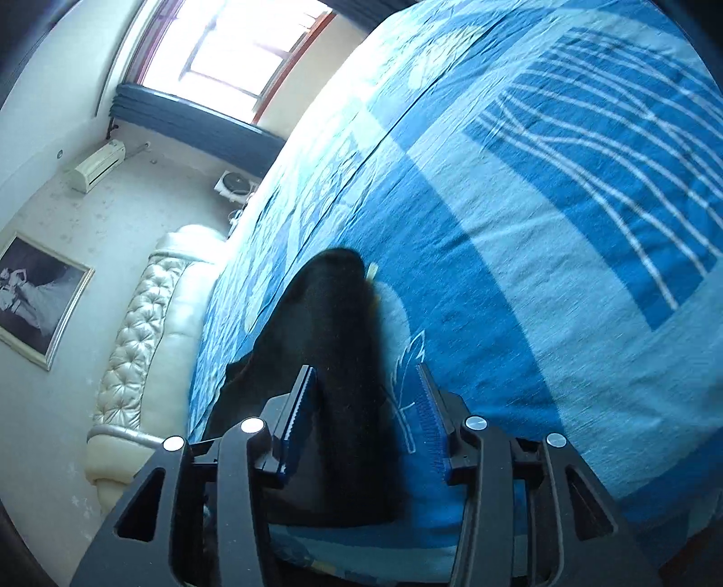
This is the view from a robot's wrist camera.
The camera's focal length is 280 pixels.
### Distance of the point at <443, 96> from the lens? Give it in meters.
0.17 meters

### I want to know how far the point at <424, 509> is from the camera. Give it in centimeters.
9 centimeters

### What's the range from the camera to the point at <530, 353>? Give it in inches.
3 inches

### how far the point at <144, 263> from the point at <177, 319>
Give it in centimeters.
73 centimeters

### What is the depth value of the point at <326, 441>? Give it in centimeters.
11 centimeters

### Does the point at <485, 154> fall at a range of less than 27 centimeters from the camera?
Yes

